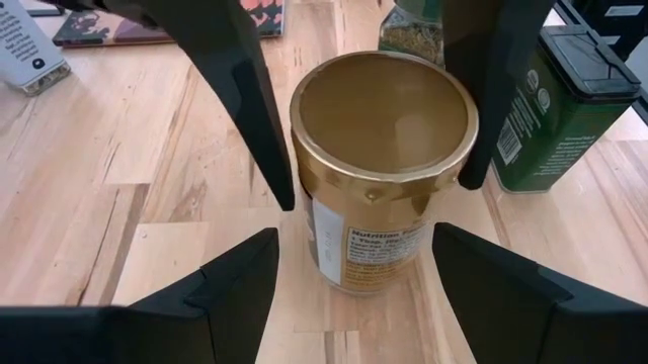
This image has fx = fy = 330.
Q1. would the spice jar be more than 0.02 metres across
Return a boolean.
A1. True

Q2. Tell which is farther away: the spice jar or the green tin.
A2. The green tin.

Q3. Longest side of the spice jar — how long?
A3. 0.077 metres.

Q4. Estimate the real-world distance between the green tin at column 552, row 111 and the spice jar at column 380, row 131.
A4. 0.118 metres.

